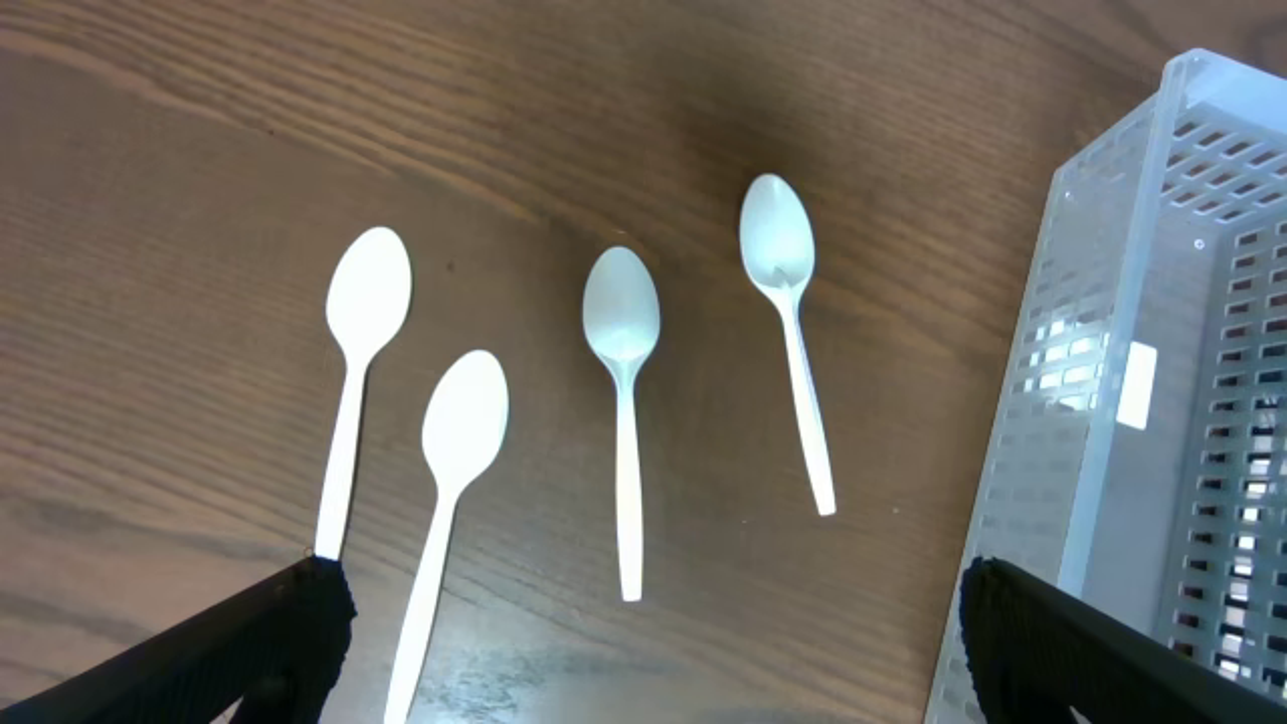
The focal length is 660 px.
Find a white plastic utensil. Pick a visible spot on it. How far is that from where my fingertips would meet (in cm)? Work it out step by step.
Where the fingertips would meet: at (641, 594), depth: about 9.5 cm
White plastic utensil: at (618, 304), depth: about 31.8 cm
Ahead = object depth - fingertip depth = 31.8 - 9.5 = 22.3 cm
Right of the fingertips: about -1.4 cm
Down from the fingertips: about -6.2 cm
Straight-line distance = sqrt(ahead^2 + right^2 + down^2) = sqrt(22.3^2 + (-1.4)^2 + (-6.2)^2) = 23.2 cm
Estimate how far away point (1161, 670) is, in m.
0.061
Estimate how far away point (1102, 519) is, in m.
0.327
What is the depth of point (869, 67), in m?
0.358
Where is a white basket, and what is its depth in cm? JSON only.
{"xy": [1133, 499], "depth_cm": 33.0}
